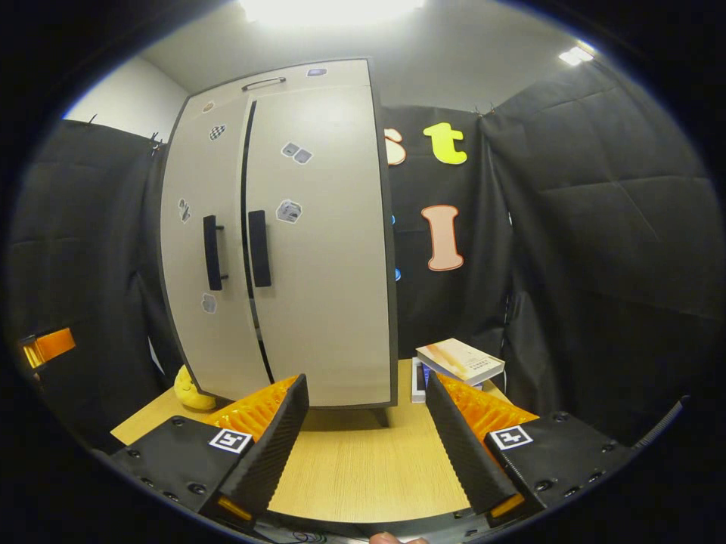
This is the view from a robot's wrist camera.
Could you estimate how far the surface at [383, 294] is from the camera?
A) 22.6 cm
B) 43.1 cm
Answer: B
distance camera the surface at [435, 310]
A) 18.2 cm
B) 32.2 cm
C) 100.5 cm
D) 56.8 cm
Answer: C
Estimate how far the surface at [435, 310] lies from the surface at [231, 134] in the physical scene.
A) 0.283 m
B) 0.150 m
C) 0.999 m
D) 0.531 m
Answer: C
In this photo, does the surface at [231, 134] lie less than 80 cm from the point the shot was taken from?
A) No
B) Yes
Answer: B
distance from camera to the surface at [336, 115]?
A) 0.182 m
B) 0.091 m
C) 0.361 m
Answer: C
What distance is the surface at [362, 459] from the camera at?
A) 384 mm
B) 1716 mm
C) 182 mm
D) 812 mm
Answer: A
